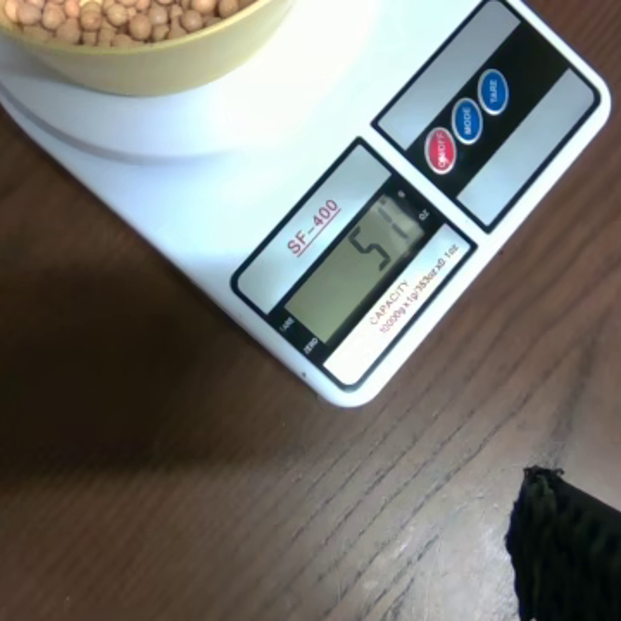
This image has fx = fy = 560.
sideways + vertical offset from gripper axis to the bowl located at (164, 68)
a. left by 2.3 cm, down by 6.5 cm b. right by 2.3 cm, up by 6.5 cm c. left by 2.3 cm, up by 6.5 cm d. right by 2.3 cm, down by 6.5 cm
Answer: c
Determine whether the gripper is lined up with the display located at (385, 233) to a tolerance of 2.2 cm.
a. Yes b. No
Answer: b
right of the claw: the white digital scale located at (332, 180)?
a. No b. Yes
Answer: b
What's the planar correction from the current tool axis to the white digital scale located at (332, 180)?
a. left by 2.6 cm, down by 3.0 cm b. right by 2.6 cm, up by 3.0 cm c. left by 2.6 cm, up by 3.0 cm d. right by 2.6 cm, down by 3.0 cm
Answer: b
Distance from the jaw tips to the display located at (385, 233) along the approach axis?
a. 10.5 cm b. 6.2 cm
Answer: a
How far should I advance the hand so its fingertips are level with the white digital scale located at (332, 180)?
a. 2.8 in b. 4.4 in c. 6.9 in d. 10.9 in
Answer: b
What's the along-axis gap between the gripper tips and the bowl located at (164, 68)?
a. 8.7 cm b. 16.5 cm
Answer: a
